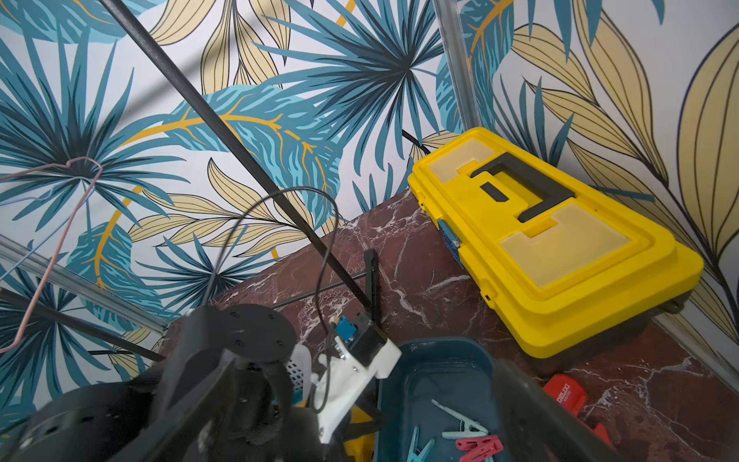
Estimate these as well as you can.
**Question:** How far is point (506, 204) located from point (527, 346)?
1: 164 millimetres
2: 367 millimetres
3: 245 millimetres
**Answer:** 1

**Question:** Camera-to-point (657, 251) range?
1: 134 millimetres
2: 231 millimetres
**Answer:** 2

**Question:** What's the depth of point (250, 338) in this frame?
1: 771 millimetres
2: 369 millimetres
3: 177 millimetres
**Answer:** 3

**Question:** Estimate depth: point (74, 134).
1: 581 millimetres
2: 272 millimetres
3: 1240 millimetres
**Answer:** 1

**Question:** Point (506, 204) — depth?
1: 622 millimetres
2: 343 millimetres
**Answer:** 2

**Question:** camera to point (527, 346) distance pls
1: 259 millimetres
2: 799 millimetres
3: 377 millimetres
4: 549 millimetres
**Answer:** 1

